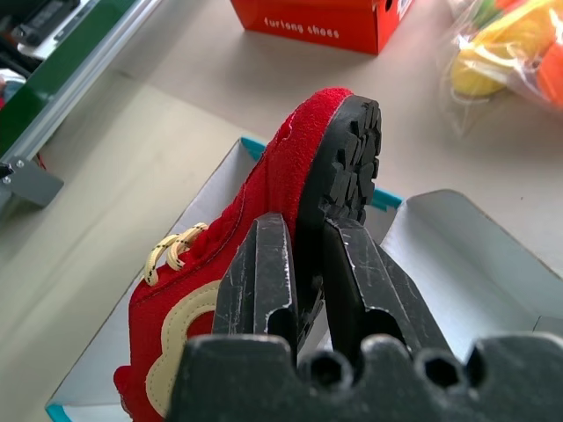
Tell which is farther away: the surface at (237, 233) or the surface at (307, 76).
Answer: surface at (307, 76)
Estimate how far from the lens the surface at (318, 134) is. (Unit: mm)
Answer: 105
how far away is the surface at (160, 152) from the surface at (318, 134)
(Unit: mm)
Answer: 288
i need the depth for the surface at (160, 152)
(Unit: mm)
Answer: 357
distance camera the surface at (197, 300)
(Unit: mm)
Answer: 118
